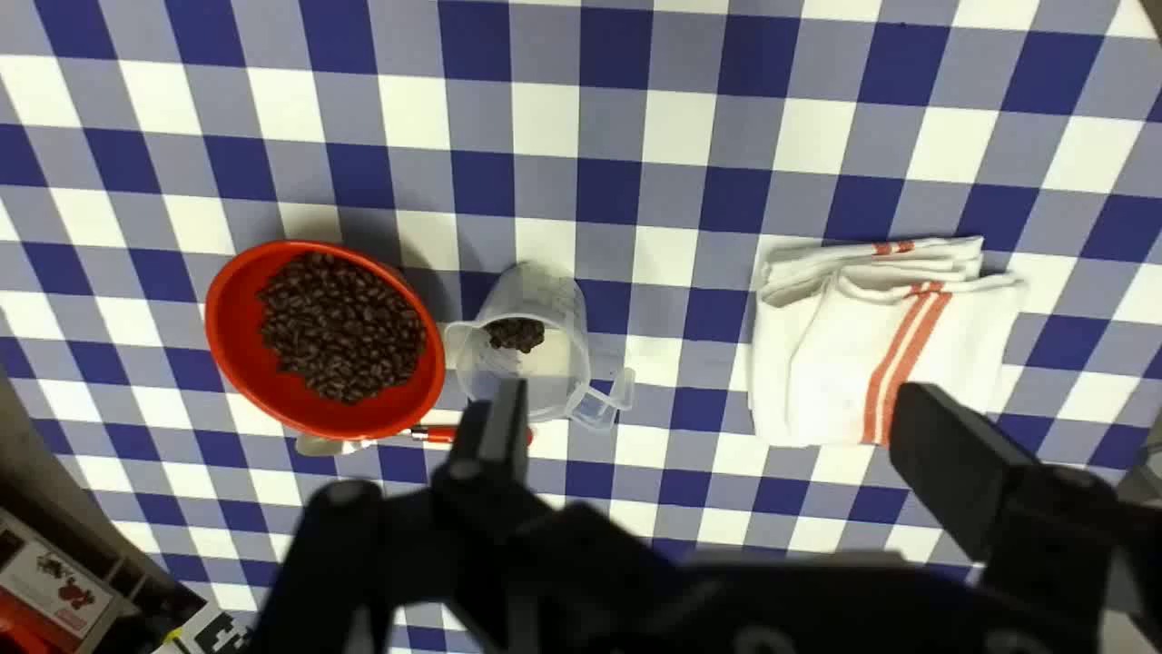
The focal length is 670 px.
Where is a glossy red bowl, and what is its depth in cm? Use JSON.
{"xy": [238, 313], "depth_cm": 46.7}
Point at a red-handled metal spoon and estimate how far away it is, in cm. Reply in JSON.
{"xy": [434, 434], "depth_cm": 55.2}
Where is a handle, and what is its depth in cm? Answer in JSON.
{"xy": [624, 391], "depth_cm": 51.2}
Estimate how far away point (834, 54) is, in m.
0.376
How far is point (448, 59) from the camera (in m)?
0.392
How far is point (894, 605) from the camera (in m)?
0.090
